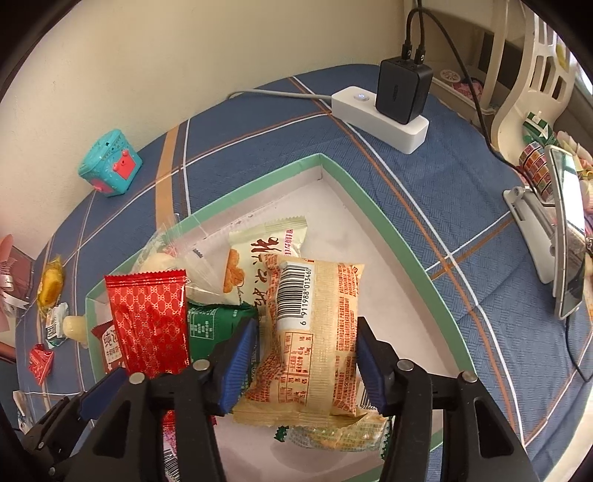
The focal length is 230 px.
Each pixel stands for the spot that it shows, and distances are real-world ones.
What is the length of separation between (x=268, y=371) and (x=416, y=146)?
25.1 centimetres

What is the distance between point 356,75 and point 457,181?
0.278 meters

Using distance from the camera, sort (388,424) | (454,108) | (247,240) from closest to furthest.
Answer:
1. (388,424)
2. (247,240)
3. (454,108)

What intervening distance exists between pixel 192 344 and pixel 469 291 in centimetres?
20.7

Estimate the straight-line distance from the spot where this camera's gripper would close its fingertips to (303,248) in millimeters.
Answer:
67

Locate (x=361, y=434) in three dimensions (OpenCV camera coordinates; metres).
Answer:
(0.036, 0.102, 0.102)

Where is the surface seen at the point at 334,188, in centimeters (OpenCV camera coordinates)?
(3.0, -6.3, 19.0)

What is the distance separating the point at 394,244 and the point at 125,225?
0.303 metres

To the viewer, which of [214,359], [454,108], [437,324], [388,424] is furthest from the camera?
[454,108]

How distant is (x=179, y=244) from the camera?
18.9 cm

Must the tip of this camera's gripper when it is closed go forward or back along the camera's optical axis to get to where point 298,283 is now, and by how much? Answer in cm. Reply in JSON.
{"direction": "back", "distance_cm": 1.9}

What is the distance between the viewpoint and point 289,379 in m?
0.092

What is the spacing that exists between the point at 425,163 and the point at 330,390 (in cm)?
22.8

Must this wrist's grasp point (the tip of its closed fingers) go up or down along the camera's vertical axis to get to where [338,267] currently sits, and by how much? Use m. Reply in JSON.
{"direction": "up", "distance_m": 0.033}

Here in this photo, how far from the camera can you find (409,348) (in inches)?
5.42

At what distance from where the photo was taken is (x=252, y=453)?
0.122 m

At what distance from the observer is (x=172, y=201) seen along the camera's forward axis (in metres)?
0.223

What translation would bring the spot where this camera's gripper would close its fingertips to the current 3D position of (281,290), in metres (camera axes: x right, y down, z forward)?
(-0.010, -0.022, -0.019)

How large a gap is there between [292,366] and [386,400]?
4.5cm

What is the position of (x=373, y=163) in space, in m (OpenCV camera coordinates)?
(0.073, -0.097, 0.205)

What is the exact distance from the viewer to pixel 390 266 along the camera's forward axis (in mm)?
160

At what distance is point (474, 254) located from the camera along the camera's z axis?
0.509 feet

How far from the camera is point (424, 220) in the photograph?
0.174 meters

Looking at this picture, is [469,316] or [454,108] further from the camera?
[454,108]

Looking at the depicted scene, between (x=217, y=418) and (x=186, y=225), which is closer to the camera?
(x=217, y=418)

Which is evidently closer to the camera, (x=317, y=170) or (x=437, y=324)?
(x=437, y=324)

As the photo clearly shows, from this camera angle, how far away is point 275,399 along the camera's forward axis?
92 mm
